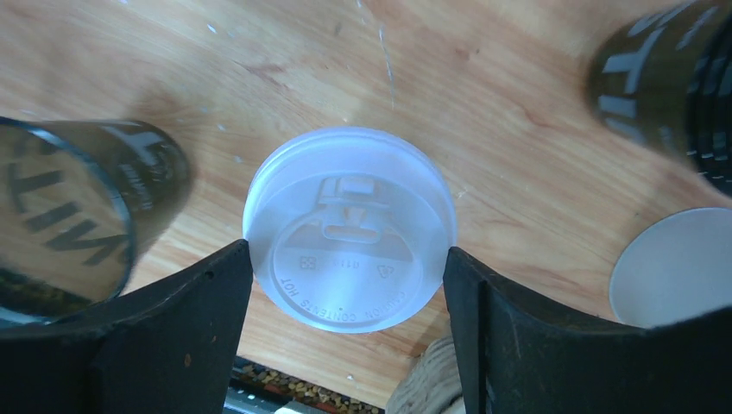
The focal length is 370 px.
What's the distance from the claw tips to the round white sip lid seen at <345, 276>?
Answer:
1.3cm
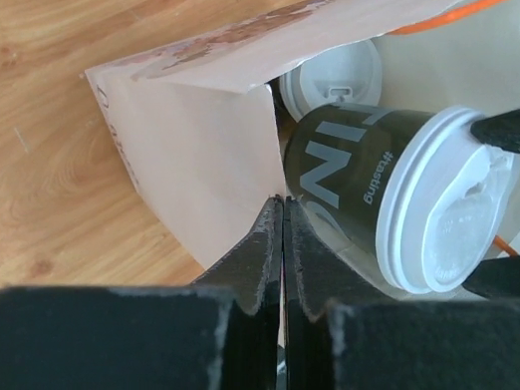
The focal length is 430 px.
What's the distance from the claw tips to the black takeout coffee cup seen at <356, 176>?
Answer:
5.4cm
